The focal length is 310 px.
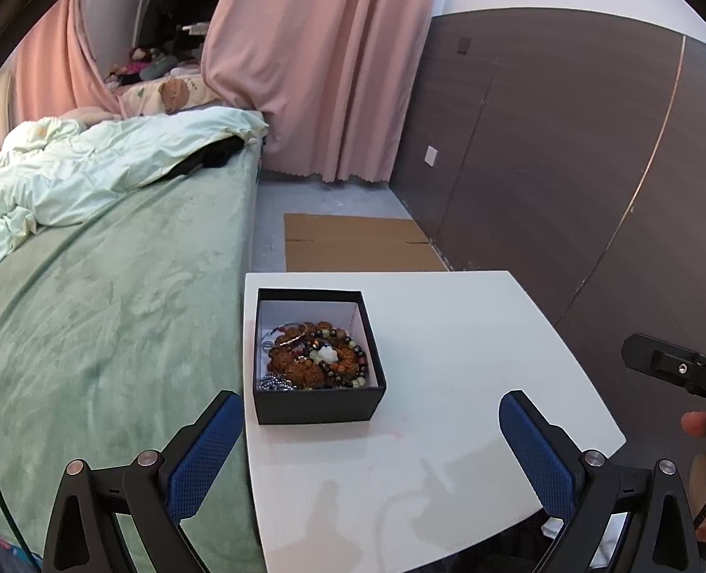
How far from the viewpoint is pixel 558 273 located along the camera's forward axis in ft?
2.389

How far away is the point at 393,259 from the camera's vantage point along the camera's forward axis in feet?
4.163

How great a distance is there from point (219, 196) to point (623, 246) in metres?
0.920

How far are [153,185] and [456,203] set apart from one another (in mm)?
1111

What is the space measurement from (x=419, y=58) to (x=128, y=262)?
1.699 meters

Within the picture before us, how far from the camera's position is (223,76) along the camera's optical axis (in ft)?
3.619

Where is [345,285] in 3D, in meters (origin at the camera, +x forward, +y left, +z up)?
(0.404, 0.010, 0.001)

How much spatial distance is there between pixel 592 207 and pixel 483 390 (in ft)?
2.136

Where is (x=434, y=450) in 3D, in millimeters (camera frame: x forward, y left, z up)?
(245, -74, -151)

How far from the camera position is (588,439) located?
25.2cm

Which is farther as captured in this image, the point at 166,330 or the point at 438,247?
the point at 438,247

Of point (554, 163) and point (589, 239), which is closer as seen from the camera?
point (589, 239)

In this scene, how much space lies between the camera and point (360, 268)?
1.186 meters

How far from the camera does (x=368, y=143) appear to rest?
161.0 centimetres

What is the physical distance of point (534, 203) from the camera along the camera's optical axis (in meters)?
0.804

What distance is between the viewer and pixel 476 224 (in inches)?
43.09
